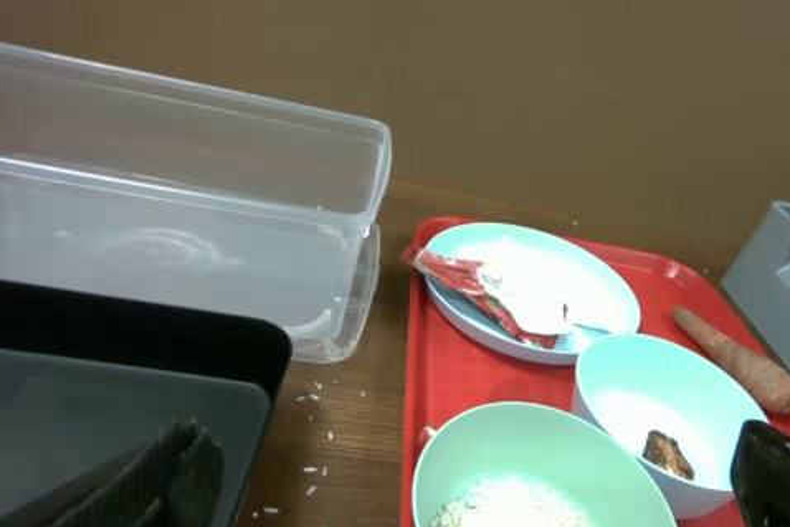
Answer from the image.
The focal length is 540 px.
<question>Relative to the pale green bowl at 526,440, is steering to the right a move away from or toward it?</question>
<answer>toward</answer>
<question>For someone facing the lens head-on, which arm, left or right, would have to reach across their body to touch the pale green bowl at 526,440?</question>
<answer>right</answer>
